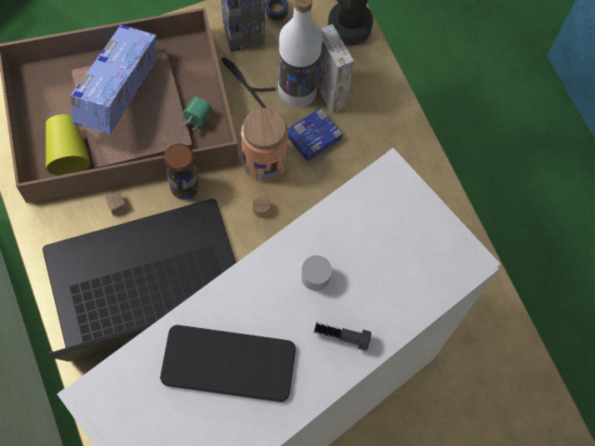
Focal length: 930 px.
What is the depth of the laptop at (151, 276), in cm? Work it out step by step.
Actual size ~ 32.3 cm
Opposite edges: (55, 304), (232, 254)
Size in the image = sqrt((232 - 55)**2 + (304 - 254)**2) = 184 px
Depth = focal length * actual size / size in the image = 930 * 32.3 / 184 = 163.3 cm
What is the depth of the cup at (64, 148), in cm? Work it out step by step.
Actual size ~ 10.9 cm
Opposite edges: (58, 116), (69, 173)
Size in the image = sqrt((69 - 58)**2 + (173 - 116)**2) = 58 px
Depth = focal length * actual size / size in the image = 930 * 10.9 / 58 = 174.8 cm
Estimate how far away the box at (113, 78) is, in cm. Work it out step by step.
Actual size ~ 9.3 cm
Opposite edges: (92, 65), (135, 92)
Size in the image = sqrt((135 - 92)**2 + (92 - 65)**2) = 51 px
Depth = focal length * actual size / size in the image = 930 * 9.3 / 51 = 169.6 cm
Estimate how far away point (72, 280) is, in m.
1.656
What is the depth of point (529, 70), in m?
2.623
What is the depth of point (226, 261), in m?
1.679
